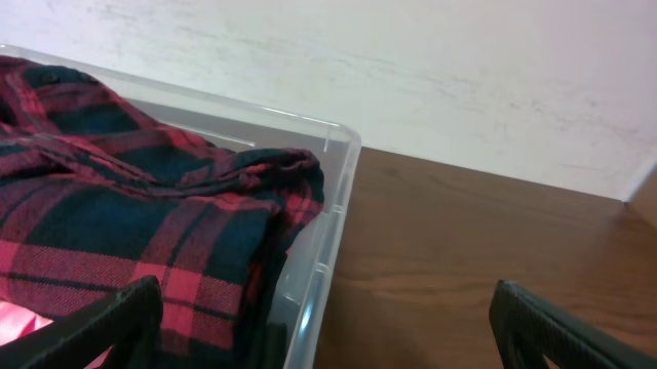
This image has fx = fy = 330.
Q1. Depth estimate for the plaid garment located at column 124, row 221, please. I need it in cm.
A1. 15.5 centimeters.

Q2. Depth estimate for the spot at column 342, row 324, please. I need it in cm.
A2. 28.9 centimeters.

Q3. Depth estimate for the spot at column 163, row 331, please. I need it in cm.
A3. 13.6 centimeters.

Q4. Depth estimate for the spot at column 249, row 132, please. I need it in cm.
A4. 33.4 centimeters.

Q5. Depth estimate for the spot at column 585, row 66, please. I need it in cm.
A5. 52.9 centimeters.

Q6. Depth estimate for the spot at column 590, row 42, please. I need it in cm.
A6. 51.3 centimeters.

